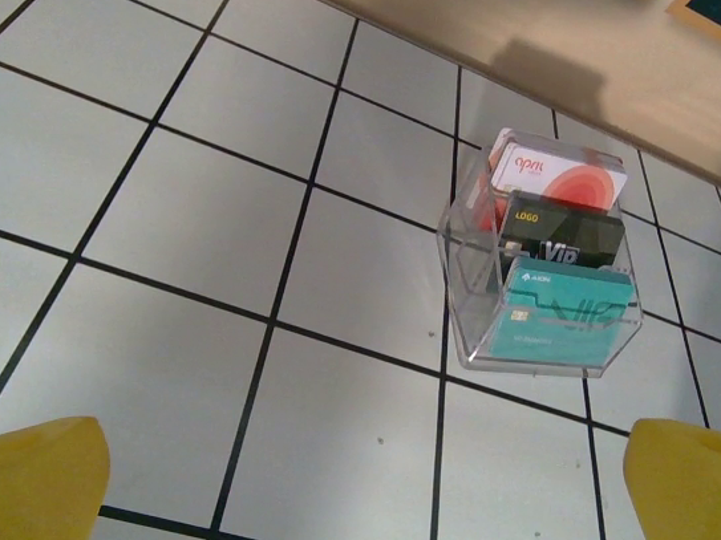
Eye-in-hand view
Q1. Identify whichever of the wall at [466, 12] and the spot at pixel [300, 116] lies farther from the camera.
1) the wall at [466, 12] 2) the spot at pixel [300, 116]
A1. 1

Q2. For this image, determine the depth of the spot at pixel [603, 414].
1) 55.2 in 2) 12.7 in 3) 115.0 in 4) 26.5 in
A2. 2

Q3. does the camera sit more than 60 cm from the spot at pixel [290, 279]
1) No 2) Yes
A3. 1

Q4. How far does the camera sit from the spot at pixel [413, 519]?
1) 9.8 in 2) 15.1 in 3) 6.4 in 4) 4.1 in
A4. 1

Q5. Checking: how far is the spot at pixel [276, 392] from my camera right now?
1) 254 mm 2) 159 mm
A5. 1

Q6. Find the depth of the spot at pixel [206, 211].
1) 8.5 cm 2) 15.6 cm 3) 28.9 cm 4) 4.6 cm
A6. 3

